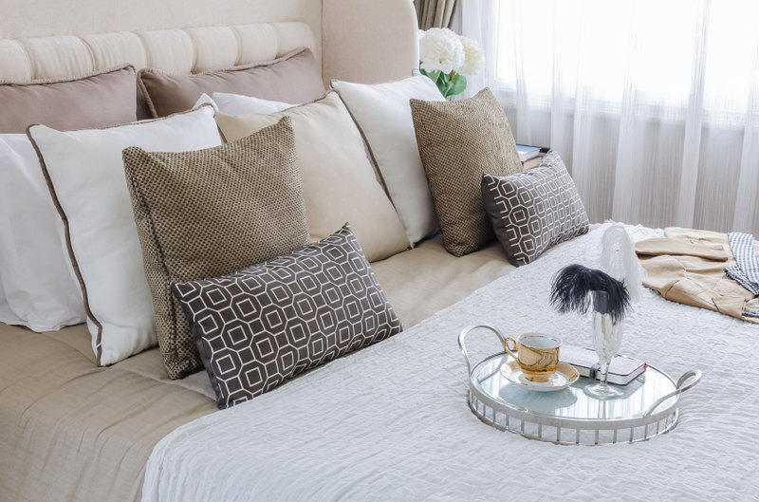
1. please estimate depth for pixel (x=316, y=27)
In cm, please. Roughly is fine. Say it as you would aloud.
three hundred seventy centimetres
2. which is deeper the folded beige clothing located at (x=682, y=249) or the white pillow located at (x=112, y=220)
the folded beige clothing
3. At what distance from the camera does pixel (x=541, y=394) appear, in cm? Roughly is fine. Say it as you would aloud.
two hundred thirteen centimetres
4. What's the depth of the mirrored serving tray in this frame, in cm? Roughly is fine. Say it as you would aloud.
two hundred nine centimetres
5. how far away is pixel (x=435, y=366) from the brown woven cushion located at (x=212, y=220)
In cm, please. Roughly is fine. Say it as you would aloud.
fifty-one centimetres
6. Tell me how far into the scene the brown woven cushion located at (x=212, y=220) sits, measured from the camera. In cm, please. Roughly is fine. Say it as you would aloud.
two hundred thirty centimetres
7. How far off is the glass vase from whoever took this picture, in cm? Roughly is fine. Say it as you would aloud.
two hundred thirteen centimetres
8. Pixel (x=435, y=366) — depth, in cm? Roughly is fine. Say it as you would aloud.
two hundred twenty-seven centimetres
